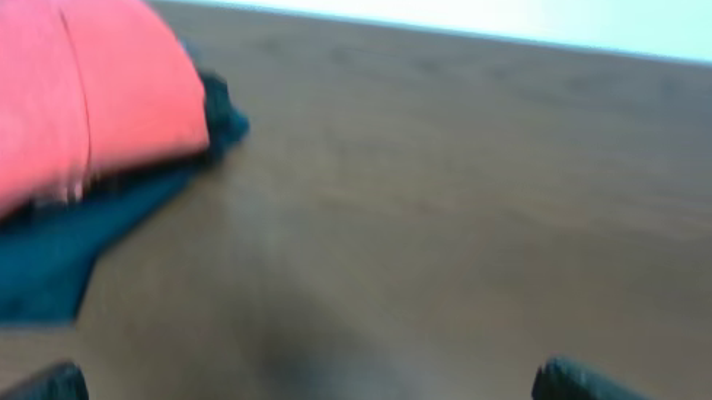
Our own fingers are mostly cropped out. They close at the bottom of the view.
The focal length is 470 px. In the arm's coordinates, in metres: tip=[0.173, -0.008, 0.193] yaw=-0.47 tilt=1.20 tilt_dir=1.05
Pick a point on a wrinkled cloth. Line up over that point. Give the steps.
Wrinkled cloth: pixel (22, 86)
Spot straight below the gripper: below the picture
Error right in the picture: about -0.146 m
Error up in the picture: about 0.178 m
Picture right, in the arm's axes = (cos(yaw), sin(yaw)) = (cos(-0.47), sin(-0.47)) = (0.892, -0.453)
Picture up, in the arm's axes = (-sin(yaw), cos(yaw)) = (0.453, 0.892)
Move = error right * picture right + error up * picture up = -0.146 * (0.892, -0.453) + 0.178 * (0.453, 0.892) = (-0.050, 0.225) m
Target = tip + move = (0.173, -0.008) + (-0.050, 0.225) = (0.123, 0.217) m
Distance to move = sqrt((-0.050)^2 + 0.225^2) = 0.230 m
Already lined up (within 0.02 m)? 0.230 >= 0.02, so no
